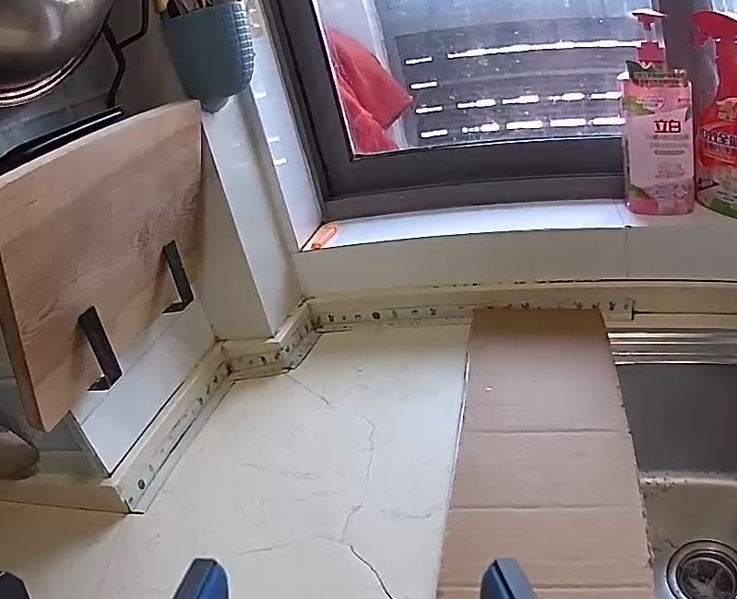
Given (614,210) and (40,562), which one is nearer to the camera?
(40,562)

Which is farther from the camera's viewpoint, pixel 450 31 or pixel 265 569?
pixel 450 31

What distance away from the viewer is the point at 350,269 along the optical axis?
2.503 feet

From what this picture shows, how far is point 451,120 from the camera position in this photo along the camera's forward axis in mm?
812

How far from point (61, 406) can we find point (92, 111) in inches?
12.63

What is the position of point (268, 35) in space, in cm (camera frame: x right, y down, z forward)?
(-13.3, -37.7, 73.0)

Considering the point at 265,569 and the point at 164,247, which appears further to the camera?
the point at 164,247

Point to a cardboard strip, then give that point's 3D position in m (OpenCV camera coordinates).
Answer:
(546,491), at (0.149, 0.153, 0.433)

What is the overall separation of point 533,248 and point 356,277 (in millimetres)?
237

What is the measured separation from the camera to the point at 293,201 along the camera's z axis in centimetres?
77.4

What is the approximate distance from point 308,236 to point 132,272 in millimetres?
317

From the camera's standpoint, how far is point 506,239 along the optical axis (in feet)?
2.27

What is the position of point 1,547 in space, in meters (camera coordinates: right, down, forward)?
(-0.430, 0.265, 0.511)

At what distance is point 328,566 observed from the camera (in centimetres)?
42.0

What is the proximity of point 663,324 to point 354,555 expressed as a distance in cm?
47.2

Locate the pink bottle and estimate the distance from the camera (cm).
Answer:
(658, 135), 61.4 cm

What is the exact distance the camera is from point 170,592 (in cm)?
42.0

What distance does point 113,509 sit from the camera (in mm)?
529

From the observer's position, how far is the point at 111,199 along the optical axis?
461 mm
